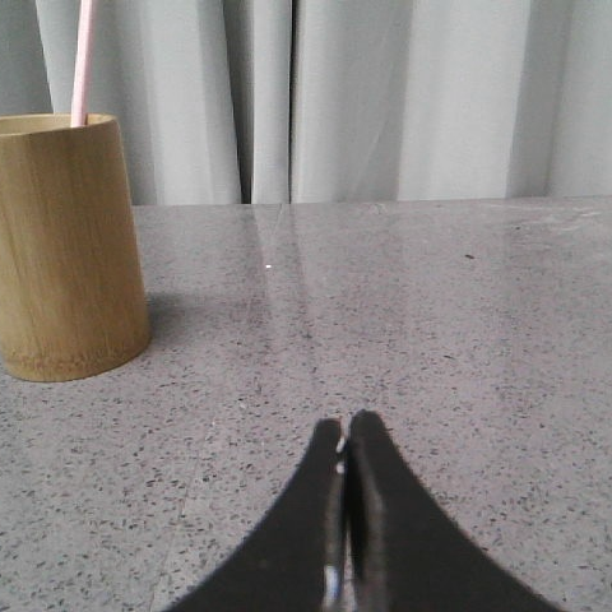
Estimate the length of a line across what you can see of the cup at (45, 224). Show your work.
Real size ≈ 14.8 cm
Opposite edges: (27, 115), (71, 379)
Size in the image = √((71 - 27)² + (379 - 115)²) = 268 px
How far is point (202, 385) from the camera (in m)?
0.325
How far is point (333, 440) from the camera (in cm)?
10.1
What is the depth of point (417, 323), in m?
0.391
